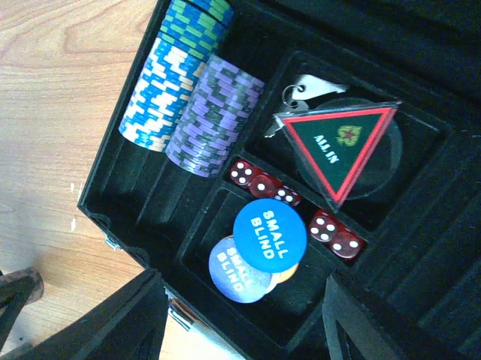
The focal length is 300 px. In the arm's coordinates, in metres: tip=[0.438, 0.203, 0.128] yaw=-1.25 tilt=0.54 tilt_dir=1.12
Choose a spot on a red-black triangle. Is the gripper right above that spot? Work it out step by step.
Red-black triangle: pixel (338, 142)
Where the gripper would land: (304, 225)
Offset right in the image: about 0.017 m
Offset up in the image: about 0.049 m
Image right, in the arm's axes = (cos(yaw), sin(yaw)) = (cos(-1.25), sin(-1.25)) = (0.315, -0.949)
Image up, in the arm's axes = (-sin(yaw), cos(yaw)) = (0.949, 0.315)
Move = offset right * image right + offset up * image up = 0.017 * (0.315, -0.949) + 0.049 * (0.949, 0.315) = (0.052, -0.001) m
Goal = tip + move = (0.438, 0.203) + (0.052, -0.001) = (0.490, 0.202) m
Length of the move = sqrt(0.052^2 + (-0.001)^2) = 0.052 m
Lined up (within 0.02 m)? 0.052 >= 0.02, so no
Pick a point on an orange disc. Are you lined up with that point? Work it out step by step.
Orange disc: pixel (284, 276)
Where the gripper would land: (304, 225)
Offset right in the image: about -0.017 m
Offset up in the image: about -0.041 m
Image right, in the arm's axes = (cos(yaw), sin(yaw)) = (cos(-1.25), sin(-1.25)) = (0.315, -0.949)
Image up, in the arm's axes = (-sin(yaw), cos(yaw)) = (0.949, 0.315)
Move = offset right * image right + offset up * image up = -0.017 * (0.315, -0.949) + (-0.041) * (0.949, 0.315) = (-0.044, 0.003) m
Goal = tip + move = (0.438, 0.203) + (-0.044, 0.003) = (0.394, 0.206) m
Length of the move = sqrt((-0.044)^2 + 0.003^2) = 0.044 m
Lined up (within 0.02 m)? 0.044 >= 0.02, so no
